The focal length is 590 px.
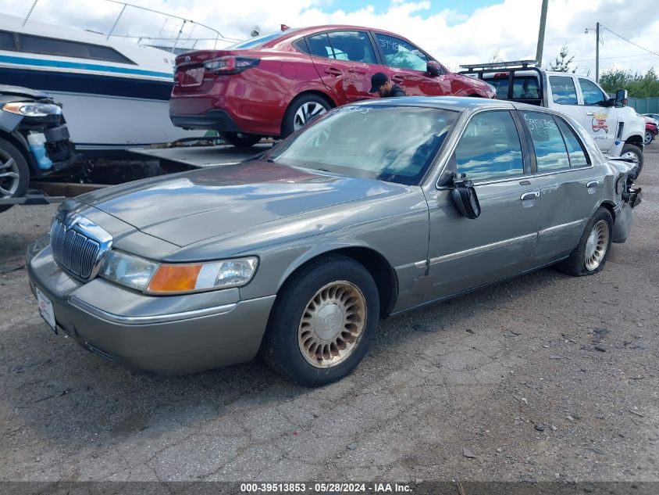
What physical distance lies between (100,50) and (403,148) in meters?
7.14

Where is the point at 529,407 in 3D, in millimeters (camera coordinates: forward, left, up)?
(3128, -1061, -848)

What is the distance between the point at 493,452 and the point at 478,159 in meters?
2.03

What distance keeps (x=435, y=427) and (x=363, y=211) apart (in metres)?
1.19

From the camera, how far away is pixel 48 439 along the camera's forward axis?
8.98ft

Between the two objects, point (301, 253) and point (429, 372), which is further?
point (429, 372)

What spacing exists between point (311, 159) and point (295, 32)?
3.57 m

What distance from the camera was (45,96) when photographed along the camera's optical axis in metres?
5.88

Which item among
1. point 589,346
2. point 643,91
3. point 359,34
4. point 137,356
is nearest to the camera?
point 137,356

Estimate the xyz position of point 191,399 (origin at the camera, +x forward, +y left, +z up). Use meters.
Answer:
(3.13, 0.73, -0.80)

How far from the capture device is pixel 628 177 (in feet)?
18.8

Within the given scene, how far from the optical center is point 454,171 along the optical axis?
12.4ft

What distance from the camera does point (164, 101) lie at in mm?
9822

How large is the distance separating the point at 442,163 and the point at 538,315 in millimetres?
1524

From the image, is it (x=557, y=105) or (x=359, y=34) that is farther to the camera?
(x=557, y=105)

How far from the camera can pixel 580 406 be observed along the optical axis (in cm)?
316

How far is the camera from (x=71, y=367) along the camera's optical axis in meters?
3.42

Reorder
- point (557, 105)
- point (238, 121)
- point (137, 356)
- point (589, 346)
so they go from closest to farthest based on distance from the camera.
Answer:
point (137, 356)
point (589, 346)
point (238, 121)
point (557, 105)

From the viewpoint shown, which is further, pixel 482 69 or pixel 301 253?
pixel 482 69

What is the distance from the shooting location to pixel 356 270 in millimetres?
3221

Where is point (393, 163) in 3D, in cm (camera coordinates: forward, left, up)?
(380, -41, 54)

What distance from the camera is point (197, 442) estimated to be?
2.75 metres

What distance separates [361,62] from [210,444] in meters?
5.96
